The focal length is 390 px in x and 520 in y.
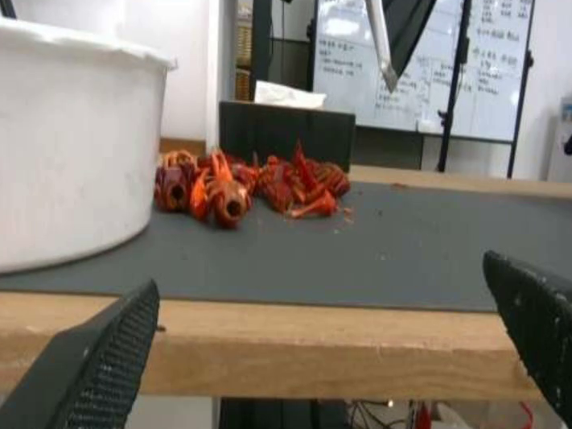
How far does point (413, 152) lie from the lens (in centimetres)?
285.4

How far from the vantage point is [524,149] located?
9.618ft

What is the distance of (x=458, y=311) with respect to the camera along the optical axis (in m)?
0.20

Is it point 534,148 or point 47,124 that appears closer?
point 47,124

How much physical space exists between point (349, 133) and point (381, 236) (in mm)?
378

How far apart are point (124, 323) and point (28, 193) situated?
0.406ft

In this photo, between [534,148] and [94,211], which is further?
[534,148]

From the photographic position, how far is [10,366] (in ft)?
0.49

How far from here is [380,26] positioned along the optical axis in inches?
39.79

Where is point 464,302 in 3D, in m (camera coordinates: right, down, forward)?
(0.098, 0.036, 0.211)

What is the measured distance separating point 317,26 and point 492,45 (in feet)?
3.92

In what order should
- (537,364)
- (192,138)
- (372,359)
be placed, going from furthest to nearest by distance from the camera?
(192,138) → (372,359) → (537,364)

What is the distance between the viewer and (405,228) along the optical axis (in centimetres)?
34.8

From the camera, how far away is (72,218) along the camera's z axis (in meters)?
0.20

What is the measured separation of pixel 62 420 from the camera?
0.223 ft

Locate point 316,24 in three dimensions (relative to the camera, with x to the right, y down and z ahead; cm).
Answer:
(19.4, -89.5, 250.7)

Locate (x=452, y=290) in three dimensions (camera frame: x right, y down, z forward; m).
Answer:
(0.097, 0.033, 0.225)

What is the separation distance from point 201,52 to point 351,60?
1.97 metres

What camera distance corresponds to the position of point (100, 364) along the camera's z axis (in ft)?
0.27

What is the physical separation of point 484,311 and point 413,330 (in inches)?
2.02

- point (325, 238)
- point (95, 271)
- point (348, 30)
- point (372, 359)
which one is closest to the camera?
point (372, 359)

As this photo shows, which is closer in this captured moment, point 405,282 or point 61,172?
point 61,172

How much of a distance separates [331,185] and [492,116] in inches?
107.61
